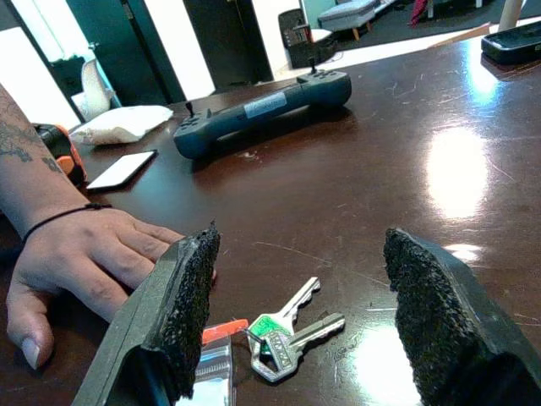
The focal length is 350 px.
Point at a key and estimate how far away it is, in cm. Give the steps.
Location: (286, 347)
Edges: (252, 367), (343, 318)
Size in the image = sqrt((343 - 252)^2 + (367 - 318)^2) = 103 px
Actual size: about 5.2 cm
Distance = focal length * actual size / size in the image = 350 * 5.2 / 103 = 17.7 cm
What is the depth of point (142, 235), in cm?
26.6
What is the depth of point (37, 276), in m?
0.243
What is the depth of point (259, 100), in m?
0.422
